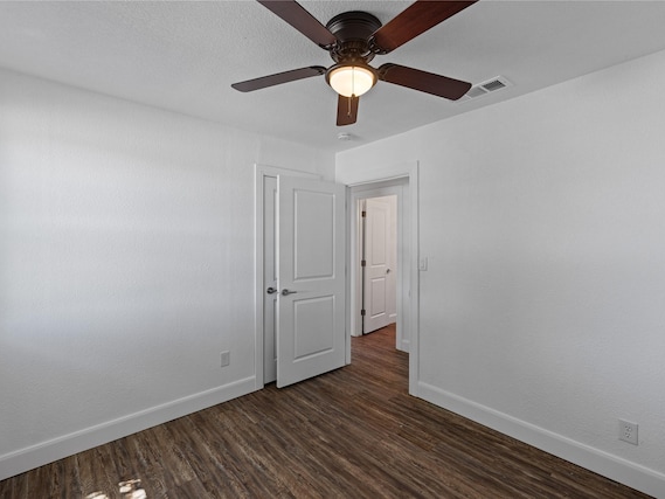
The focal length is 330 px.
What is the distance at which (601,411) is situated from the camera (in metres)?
2.00

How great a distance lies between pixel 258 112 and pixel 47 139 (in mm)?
1404

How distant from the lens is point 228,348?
9.66ft

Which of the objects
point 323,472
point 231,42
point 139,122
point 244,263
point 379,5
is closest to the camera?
point 379,5

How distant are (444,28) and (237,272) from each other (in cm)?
238

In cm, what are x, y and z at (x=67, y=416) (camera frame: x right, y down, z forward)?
(-176, 111, 218)

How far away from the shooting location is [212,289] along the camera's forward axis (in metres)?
2.85

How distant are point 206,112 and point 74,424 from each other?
2.43 meters

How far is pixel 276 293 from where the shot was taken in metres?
3.26

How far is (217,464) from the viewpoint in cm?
210

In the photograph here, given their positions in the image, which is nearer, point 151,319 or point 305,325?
point 151,319

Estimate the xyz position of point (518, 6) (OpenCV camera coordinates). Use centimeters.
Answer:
(81, -106, 144)

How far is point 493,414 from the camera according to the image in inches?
97.7

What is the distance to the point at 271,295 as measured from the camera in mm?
3270

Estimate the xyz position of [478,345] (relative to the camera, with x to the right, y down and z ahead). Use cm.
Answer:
(115, 75, 258)

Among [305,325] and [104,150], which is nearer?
[104,150]

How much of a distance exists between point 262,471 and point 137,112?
2.65m

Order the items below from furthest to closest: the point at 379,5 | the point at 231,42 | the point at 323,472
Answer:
1. the point at 323,472
2. the point at 231,42
3. the point at 379,5

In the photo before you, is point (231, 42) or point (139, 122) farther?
point (139, 122)

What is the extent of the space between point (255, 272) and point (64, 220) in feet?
4.80

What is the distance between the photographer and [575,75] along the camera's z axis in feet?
6.70

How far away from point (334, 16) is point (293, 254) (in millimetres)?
2093

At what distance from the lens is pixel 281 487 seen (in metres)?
1.90
